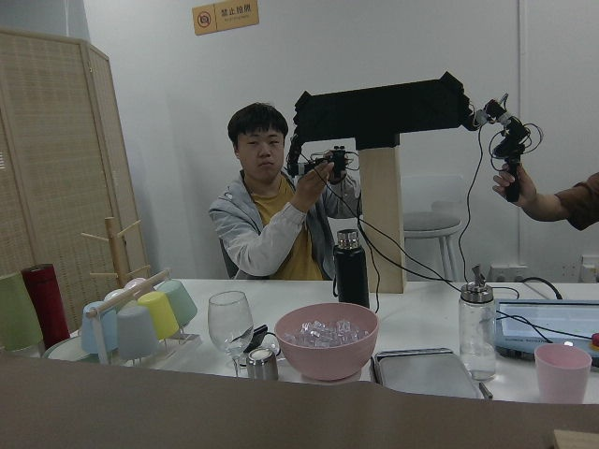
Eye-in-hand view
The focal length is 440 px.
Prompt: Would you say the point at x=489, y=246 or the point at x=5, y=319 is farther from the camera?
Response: point at x=489, y=246

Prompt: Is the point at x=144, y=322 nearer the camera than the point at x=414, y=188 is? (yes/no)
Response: Yes.

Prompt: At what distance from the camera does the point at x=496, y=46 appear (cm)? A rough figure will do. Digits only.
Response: 208

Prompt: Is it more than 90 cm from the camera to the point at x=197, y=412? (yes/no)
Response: No.

